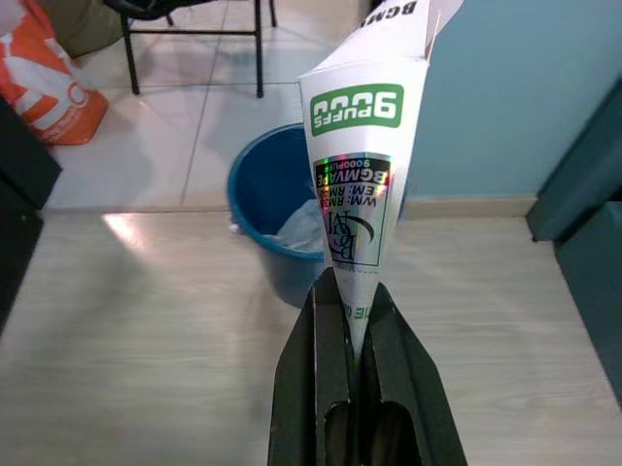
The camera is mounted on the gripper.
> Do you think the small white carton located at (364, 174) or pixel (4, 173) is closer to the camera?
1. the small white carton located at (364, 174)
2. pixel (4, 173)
1.
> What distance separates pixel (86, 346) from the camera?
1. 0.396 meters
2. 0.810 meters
2.
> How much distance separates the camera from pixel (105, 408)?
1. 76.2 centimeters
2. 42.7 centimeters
1.
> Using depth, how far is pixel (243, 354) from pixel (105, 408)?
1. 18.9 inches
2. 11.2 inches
2.
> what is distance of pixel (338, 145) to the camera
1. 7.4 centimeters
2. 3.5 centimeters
1.
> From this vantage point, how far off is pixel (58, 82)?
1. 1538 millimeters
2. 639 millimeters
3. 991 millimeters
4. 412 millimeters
3.
